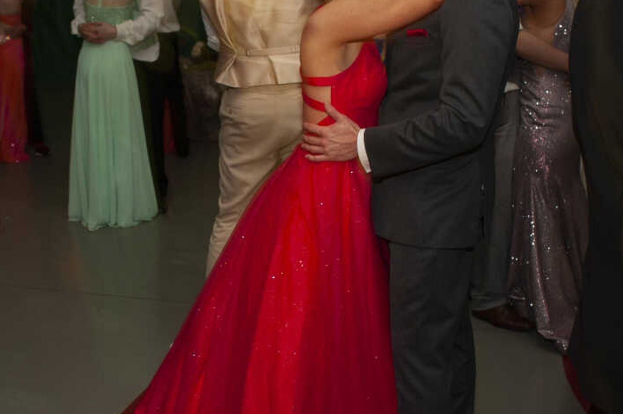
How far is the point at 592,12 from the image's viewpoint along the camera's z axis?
1413mm

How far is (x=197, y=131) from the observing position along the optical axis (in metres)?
7.68

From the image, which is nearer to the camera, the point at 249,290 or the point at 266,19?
the point at 249,290

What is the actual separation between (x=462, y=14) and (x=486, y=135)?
0.28 meters

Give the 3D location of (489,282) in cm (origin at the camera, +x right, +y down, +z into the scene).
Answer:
(71, 31, 392)

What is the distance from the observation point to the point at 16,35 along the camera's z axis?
6.87 metres

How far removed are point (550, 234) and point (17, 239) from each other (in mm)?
2855

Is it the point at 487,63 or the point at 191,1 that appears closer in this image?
the point at 487,63

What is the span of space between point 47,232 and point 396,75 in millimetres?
3402

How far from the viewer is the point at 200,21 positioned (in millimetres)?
9301

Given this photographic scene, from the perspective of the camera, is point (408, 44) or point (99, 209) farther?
point (99, 209)

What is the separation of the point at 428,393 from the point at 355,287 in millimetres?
308

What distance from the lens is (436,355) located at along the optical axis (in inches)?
92.6

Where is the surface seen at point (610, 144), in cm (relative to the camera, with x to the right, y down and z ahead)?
(41, -8, 136)

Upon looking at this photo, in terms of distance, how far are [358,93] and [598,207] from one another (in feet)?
3.35

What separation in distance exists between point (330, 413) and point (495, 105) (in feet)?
2.73

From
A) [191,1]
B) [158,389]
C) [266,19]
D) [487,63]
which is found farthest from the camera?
[191,1]

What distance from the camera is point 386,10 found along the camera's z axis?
2.22 meters

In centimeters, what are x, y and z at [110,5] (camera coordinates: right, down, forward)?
(-117, -117, 564)

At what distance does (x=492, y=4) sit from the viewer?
2170mm

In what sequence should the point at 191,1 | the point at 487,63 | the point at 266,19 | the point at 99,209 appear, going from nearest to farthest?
1. the point at 487,63
2. the point at 266,19
3. the point at 99,209
4. the point at 191,1

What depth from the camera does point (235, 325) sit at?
8.10 feet

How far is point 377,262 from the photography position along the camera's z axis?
2450mm
